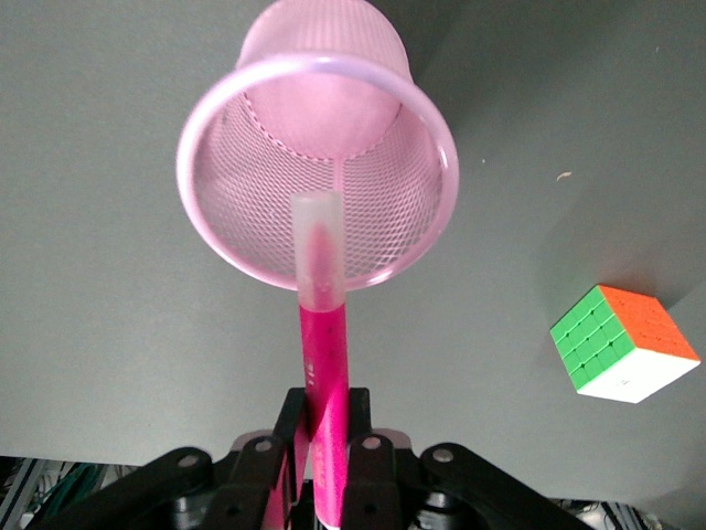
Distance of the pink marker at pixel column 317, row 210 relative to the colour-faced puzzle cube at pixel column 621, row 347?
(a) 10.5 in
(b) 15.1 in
(a)

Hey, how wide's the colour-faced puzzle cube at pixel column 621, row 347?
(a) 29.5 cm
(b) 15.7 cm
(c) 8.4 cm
(c)

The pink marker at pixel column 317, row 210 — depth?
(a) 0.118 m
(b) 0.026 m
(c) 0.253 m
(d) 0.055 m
(a)

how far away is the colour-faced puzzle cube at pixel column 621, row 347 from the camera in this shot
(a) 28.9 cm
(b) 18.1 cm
(a)

